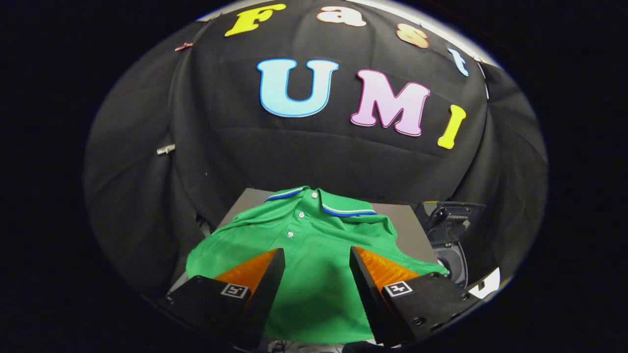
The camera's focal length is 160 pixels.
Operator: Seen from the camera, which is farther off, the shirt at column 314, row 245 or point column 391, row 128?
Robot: point column 391, row 128
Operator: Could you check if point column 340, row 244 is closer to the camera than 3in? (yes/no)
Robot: no
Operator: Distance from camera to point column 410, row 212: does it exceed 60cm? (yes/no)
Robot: no
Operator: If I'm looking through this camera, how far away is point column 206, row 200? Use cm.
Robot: 79.9cm
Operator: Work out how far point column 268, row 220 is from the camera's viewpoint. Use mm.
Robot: 211mm
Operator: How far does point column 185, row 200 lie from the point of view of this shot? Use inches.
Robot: 26.9in
